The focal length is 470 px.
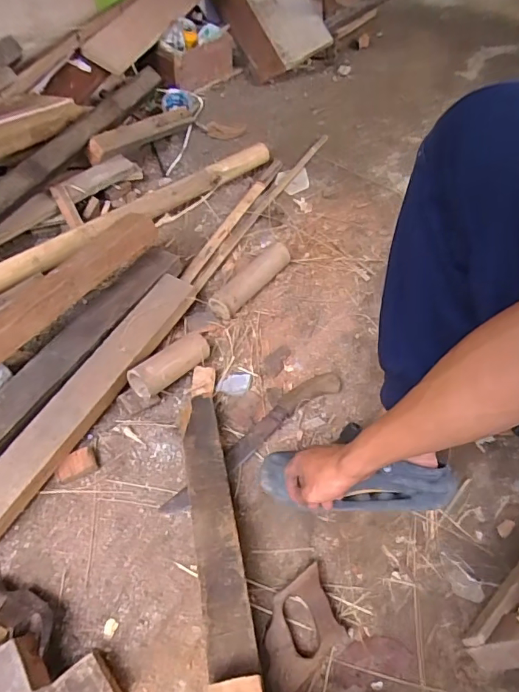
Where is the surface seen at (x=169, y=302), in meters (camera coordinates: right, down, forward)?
(-0.148, -0.069, 0.796)

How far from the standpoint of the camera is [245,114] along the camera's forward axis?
1232mm

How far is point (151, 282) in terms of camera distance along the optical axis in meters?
0.82

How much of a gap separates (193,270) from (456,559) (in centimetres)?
65.9

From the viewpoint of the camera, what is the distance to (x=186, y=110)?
1.14 m

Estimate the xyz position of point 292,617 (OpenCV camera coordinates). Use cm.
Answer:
(4.5, 36.4, 60.5)

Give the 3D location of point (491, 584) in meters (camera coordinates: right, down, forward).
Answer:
(0.334, 0.343, 0.640)

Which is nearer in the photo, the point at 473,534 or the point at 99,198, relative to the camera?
the point at 473,534

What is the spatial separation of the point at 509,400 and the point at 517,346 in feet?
0.15

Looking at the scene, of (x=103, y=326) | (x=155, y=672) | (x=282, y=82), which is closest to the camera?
(x=155, y=672)

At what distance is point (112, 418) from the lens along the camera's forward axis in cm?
74.8

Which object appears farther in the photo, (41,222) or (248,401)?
(41,222)

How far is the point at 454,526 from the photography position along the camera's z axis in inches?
27.06

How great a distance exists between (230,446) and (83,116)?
2.389 ft

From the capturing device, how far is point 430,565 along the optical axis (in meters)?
0.65

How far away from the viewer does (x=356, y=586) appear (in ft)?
2.07

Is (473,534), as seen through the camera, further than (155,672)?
Yes

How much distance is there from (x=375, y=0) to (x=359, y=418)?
1340 millimetres

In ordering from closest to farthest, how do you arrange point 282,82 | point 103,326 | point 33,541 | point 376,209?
1. point 33,541
2. point 103,326
3. point 376,209
4. point 282,82

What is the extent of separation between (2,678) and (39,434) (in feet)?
0.95

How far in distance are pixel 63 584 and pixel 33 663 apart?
114 mm

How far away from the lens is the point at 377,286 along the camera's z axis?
95.0 cm

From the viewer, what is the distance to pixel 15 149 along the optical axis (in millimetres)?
922
